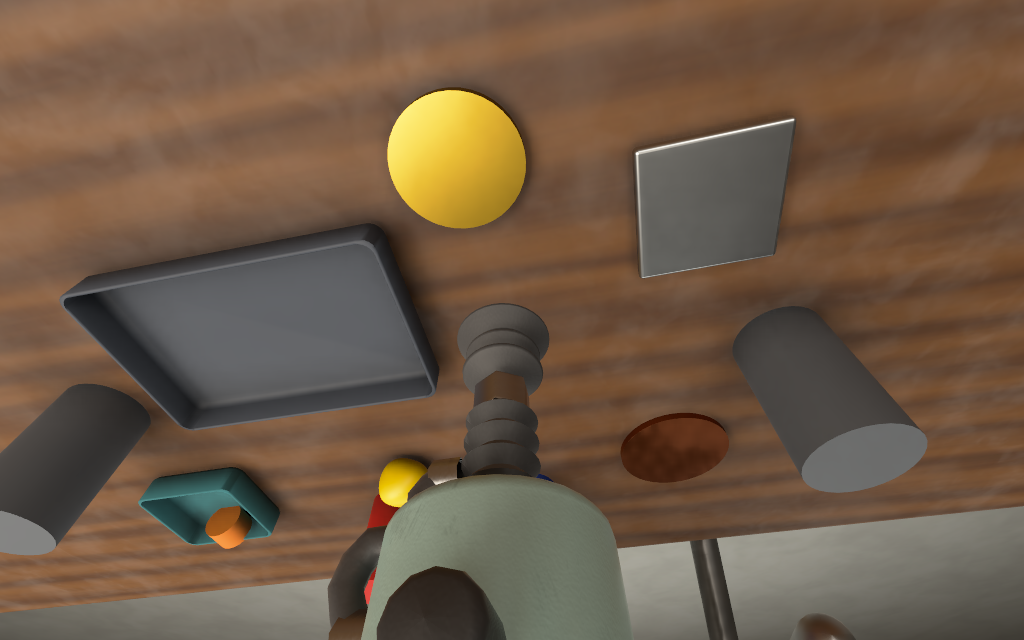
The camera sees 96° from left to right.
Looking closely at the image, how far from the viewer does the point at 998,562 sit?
7.600 ft

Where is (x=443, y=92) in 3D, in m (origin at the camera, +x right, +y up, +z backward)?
(-0.036, 0.120, -0.243)

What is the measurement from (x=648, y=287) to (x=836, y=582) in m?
3.030

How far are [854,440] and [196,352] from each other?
0.456m

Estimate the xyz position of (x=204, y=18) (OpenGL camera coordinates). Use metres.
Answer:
(-0.154, 0.151, -0.229)

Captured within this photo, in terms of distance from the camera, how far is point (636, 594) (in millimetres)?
2530

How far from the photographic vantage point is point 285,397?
1.271 feet

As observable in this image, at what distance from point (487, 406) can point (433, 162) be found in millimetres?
205

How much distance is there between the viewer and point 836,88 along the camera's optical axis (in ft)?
0.821

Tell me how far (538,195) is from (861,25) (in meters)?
0.184

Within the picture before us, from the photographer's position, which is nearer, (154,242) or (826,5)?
(826,5)

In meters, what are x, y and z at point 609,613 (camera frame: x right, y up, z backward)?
(0.013, -0.039, -0.060)

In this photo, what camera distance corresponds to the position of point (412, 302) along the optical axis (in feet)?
1.080

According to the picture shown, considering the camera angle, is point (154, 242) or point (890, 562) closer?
point (154, 242)

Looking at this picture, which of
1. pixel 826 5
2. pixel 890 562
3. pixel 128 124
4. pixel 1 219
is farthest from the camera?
pixel 890 562

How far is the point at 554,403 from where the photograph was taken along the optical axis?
0.404m

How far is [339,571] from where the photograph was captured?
3.16 inches

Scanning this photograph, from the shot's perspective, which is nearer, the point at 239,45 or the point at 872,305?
the point at 239,45

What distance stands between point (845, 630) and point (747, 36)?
1.668ft

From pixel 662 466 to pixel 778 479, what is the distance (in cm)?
13.2

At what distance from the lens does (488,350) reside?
0.108 meters

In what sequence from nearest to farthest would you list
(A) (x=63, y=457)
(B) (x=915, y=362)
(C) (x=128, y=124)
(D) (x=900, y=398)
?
(C) (x=128, y=124) < (A) (x=63, y=457) < (B) (x=915, y=362) < (D) (x=900, y=398)

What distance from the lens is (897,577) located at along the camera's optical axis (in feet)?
7.925
